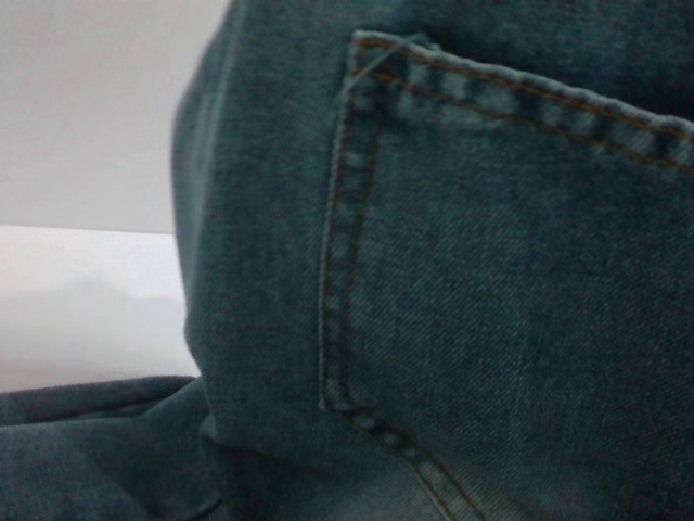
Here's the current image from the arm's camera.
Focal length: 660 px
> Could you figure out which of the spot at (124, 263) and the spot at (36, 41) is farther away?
the spot at (124, 263)
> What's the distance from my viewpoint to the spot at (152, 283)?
37.2cm
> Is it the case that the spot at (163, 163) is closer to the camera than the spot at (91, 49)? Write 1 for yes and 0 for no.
0
